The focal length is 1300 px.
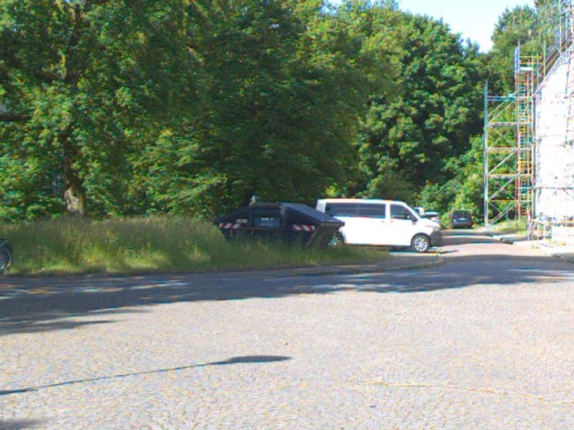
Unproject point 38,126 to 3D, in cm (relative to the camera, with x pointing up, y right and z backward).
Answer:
(367, -1069, -5804)

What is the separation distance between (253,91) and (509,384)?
57970mm

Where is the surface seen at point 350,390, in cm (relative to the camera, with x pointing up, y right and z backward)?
(-137, 52, -1065)

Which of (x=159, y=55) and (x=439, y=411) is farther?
(x=159, y=55)

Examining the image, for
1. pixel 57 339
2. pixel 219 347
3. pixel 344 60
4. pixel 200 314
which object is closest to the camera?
pixel 219 347

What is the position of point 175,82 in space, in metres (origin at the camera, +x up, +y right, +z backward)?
(5.07, -4.42, -52.78)

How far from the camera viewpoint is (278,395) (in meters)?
10.5

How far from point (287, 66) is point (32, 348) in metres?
59.0

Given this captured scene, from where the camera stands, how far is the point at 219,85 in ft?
221

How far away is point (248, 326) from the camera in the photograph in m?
16.8

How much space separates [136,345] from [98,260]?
1884cm

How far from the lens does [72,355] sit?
13.9 metres

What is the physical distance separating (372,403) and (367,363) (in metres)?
2.51

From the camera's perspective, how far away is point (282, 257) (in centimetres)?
3556

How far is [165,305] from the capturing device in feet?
67.7

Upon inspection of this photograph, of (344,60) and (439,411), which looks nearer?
(439,411)

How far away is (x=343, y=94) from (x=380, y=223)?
98.8 ft

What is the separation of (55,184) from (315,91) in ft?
46.0

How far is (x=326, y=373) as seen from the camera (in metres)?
11.8

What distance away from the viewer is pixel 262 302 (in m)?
20.9

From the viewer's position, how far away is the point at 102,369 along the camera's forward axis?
12665 mm

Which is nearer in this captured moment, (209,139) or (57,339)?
(57,339)

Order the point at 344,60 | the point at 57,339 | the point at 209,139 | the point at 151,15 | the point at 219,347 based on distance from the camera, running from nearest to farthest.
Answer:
the point at 219,347 < the point at 57,339 < the point at 151,15 < the point at 209,139 < the point at 344,60
